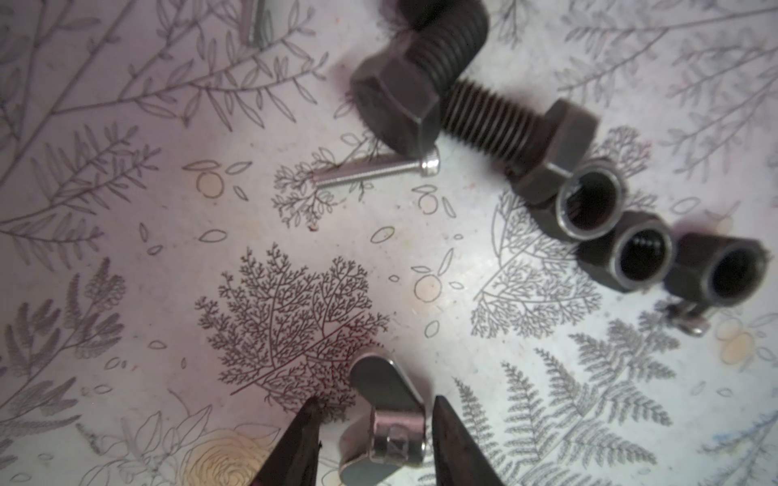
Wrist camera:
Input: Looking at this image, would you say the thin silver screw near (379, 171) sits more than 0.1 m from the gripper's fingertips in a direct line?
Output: no
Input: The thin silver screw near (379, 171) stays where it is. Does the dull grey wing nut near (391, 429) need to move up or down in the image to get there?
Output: up
